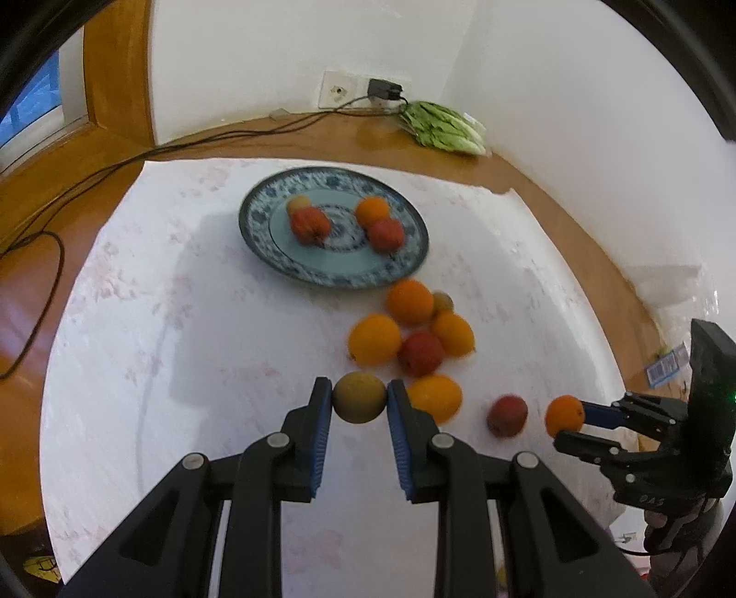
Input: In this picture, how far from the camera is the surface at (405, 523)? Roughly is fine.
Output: 14 centimeters, roughly.
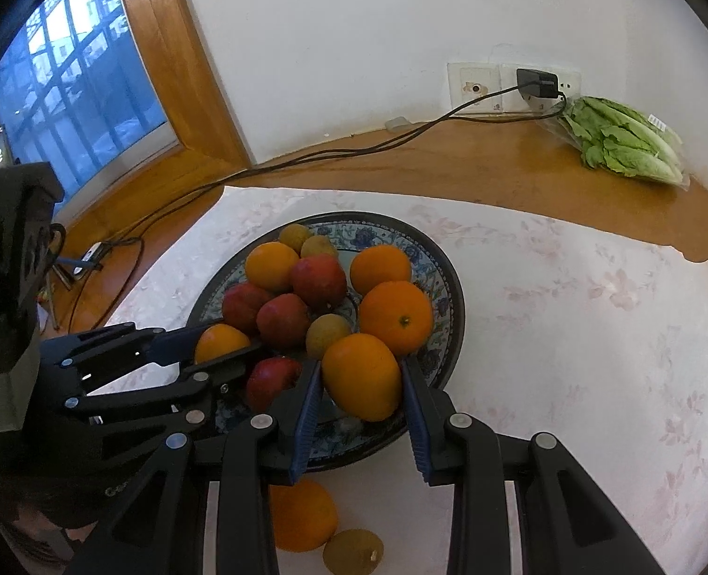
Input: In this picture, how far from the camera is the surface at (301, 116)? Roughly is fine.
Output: 38 centimeters, roughly.
